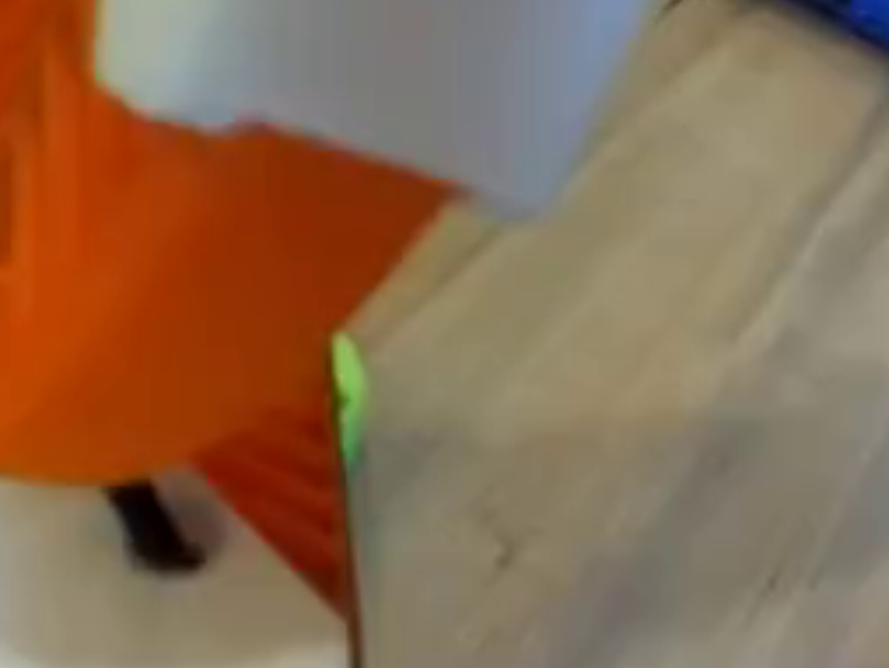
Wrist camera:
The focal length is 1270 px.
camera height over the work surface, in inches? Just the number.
11.0
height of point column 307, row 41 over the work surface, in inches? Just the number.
9.6
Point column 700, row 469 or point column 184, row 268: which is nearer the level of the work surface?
point column 700, row 469
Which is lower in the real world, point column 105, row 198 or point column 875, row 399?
point column 875, row 399
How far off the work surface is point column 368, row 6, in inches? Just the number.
9.6
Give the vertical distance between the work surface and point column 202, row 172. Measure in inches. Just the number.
9.1
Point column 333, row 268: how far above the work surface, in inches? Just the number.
8.8
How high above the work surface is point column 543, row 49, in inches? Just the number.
9.5
